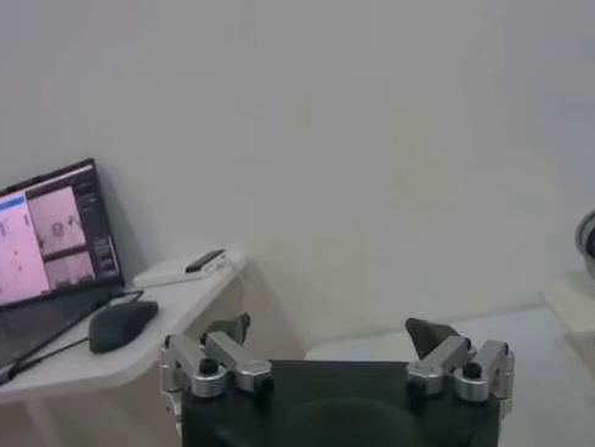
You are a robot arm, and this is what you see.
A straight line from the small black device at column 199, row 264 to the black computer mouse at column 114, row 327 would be 19.4 cm long.
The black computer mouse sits 48.6 cm from the camera.
